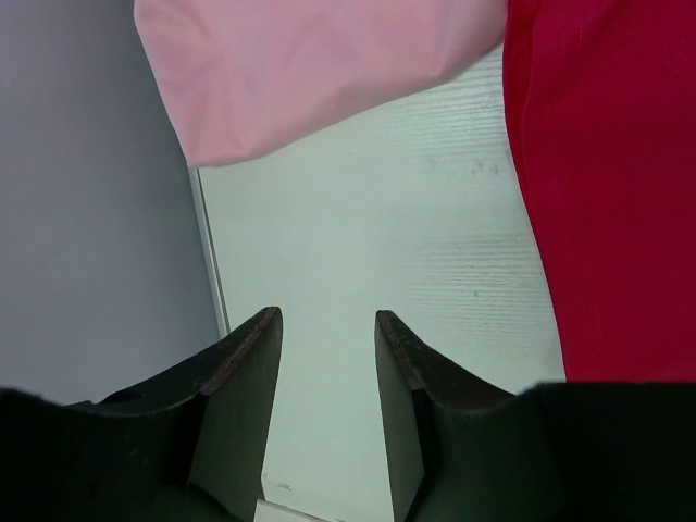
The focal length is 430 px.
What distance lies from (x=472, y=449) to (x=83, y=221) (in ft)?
1.19

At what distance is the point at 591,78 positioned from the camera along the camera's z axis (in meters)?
0.21

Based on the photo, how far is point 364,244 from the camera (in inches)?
12.32

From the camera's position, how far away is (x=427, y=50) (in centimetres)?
23.6

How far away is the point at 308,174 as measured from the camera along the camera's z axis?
318 millimetres

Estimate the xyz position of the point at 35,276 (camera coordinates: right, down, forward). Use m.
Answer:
(-0.221, 0.006, 0.301)

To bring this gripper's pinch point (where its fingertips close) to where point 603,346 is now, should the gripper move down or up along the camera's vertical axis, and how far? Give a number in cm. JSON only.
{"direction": "down", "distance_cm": 3.1}

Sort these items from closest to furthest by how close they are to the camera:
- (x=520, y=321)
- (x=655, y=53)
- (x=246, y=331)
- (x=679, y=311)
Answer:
(x=246, y=331), (x=655, y=53), (x=679, y=311), (x=520, y=321)

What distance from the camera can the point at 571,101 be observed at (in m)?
0.22

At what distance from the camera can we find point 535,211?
24.9 cm

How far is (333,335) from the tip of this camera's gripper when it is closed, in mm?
204

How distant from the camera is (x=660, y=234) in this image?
226 millimetres

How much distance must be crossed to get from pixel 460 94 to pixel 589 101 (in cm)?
7.1

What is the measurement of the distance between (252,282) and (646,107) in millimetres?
298

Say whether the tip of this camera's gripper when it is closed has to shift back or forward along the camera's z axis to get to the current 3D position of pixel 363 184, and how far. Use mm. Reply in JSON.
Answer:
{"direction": "forward", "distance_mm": 150}

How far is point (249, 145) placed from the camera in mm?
310

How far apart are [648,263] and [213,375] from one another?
0.801 feet

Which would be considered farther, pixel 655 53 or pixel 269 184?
pixel 269 184

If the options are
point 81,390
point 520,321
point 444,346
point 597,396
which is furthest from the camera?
point 81,390

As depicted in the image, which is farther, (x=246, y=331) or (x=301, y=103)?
(x=301, y=103)

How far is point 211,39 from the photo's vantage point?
29.7 centimetres

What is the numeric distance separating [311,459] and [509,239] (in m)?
0.28

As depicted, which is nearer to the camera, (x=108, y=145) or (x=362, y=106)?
(x=362, y=106)

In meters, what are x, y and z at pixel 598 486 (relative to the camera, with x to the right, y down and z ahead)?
(0.018, 0.016, 0.030)

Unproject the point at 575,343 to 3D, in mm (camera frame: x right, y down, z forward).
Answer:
(144, 47, 261)

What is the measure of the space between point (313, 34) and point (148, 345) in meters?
0.30

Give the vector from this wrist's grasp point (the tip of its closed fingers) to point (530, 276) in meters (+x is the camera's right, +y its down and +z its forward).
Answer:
(0.123, -0.011, 0.117)
